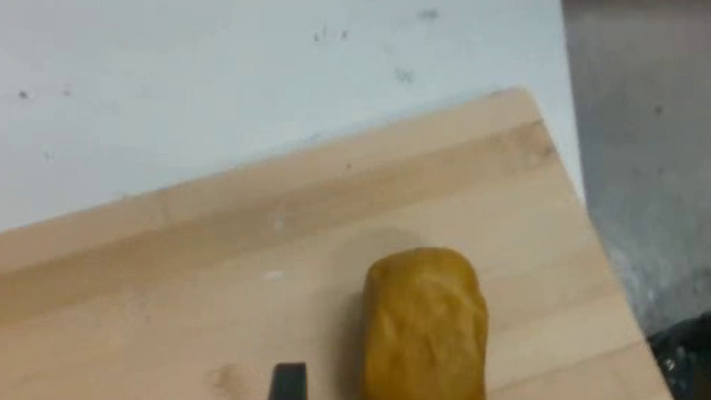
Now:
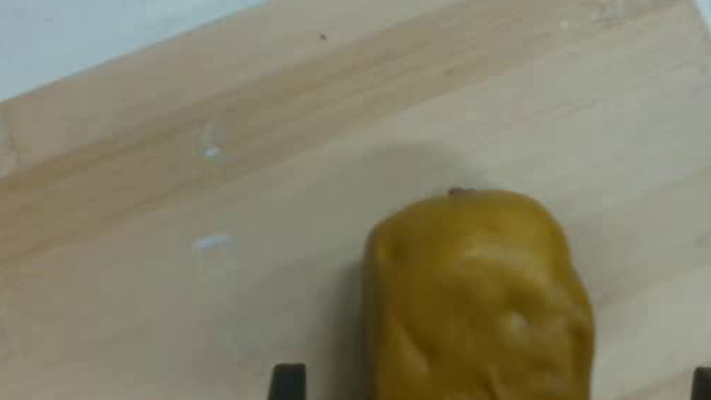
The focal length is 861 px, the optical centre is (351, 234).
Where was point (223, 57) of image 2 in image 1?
[289, 173]
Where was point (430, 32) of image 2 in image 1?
[409, 168]
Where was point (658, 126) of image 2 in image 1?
[539, 231]
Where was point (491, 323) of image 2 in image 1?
[432, 310]
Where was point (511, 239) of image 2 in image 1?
[446, 269]
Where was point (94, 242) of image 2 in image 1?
[207, 270]
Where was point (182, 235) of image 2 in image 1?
[257, 269]
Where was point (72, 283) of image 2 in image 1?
[191, 292]
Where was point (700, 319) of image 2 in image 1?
[560, 343]
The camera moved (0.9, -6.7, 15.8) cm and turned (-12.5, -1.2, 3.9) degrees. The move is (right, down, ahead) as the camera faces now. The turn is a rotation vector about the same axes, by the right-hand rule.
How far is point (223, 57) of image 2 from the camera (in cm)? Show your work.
In image 1: (289, 173)
Lens distortion: small
Corrected for the turn = (289, 173) rotated by (12.5, 1.2, -3.9) degrees = (294, -18)
Disparity in y = -18 − 57 = -75 px
Pixels from centre = -18 − 234 = -252 px
Depth = (focal length × move down − pixels from centre × move ahead) / disparity = (861 × (-6.7) − (-252) × 15.8) / (-75) = (-5768.7 − (-3981.6)) / (-75) = -1787.1 / (-75) = 23.8 cm
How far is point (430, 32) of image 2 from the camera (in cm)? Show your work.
In image 1: (409, 168)
Lens distortion: small
Corrected for the turn = (409, 168) rotated by (12.5, 1.2, -3.9) degrees = (419, -32)
Disparity in y = -32 − 32 = -64 px
Pixels from centre = -32 − 234 = -266 px
Depth = (focal length × move down − pixels from centre × move ahead) / disparity = (861 × (-6.7) − (-266) × 15.8) / (-64) = (-5768.7 − (-4202.8)) / (-64) = -1565.9 / (-64) = 24.5 cm
